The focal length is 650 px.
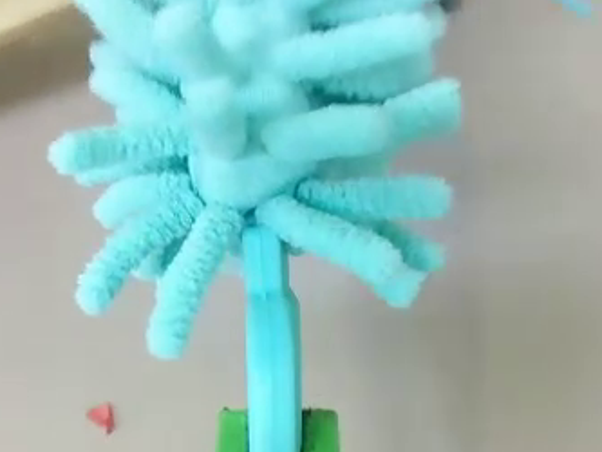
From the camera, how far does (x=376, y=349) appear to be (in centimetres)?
40.4

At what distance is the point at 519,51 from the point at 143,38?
1.016ft

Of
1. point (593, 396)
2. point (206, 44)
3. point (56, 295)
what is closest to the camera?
point (206, 44)

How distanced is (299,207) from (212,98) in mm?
26

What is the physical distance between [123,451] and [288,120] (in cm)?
39.7

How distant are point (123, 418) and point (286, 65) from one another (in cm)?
38.8

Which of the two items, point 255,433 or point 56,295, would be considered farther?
point 56,295

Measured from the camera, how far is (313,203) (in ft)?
0.405

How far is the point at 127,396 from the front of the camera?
1.446 ft

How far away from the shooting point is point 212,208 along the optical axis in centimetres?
12.3

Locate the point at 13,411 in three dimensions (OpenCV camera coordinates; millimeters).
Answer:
(-224, 142, 462)

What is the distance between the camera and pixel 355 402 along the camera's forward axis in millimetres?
409

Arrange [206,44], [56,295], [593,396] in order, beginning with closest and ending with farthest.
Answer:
[206,44]
[593,396]
[56,295]

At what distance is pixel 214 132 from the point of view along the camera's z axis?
0.371 feet

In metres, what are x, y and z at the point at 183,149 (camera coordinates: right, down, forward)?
(-0.023, -0.015, 0.125)

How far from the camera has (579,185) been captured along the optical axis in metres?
0.374

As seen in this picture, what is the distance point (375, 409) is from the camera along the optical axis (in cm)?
40.7

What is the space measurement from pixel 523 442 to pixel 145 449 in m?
0.263

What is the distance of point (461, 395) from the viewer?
0.396 metres

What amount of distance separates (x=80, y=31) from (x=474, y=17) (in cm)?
26.3

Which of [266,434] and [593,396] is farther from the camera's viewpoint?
[593,396]

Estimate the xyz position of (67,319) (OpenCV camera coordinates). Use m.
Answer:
(-0.167, 0.065, 0.445)

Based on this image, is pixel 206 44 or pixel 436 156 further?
pixel 436 156
